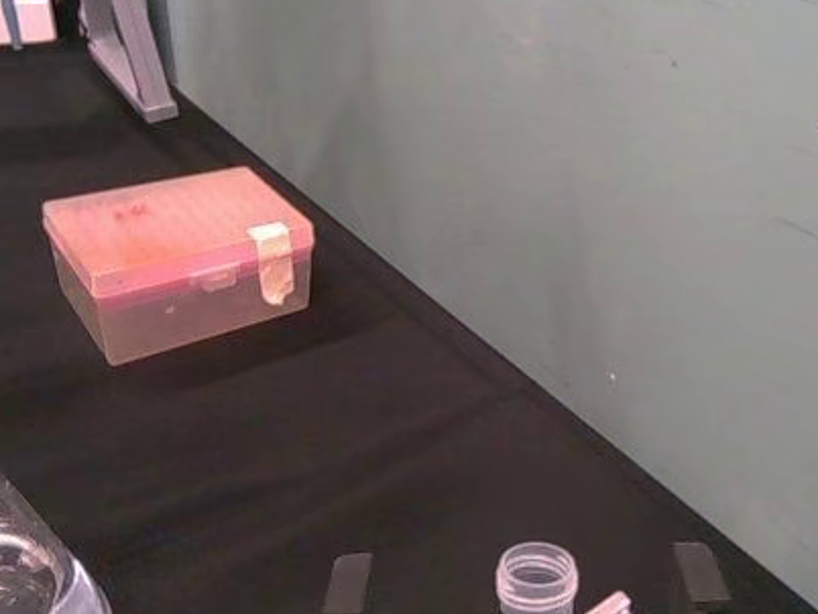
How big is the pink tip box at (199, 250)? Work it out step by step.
Real size ≈ 12.8 cm
Edge pixels: (63, 288), (308, 221)
Size in pixels = √((308 - 63)² + (288 - 221)²) = 254 px
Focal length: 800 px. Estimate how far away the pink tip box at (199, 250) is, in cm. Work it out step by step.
Distance from the camera = focal length × real size / size in pixels = 800 × 12.8 / 254 = 40.3 cm
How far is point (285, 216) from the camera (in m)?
0.42
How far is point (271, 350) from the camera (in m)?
0.42
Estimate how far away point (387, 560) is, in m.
0.32
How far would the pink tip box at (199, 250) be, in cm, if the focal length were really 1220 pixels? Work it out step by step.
Distance from the camera = focal length × real size / size in pixels = 1220 × 12.8 / 254 = 61.5 cm
